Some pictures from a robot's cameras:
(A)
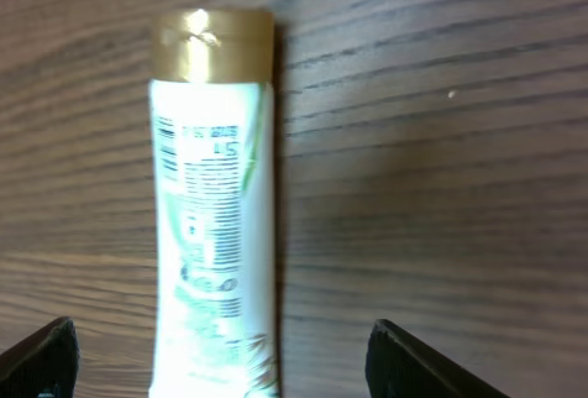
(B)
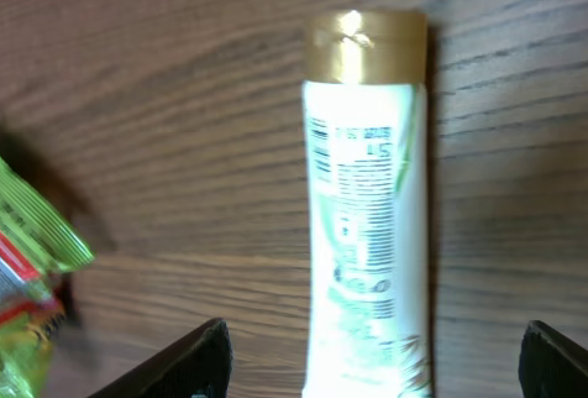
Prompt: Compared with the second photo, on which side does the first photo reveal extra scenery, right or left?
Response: right

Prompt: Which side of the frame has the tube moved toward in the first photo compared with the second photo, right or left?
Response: left

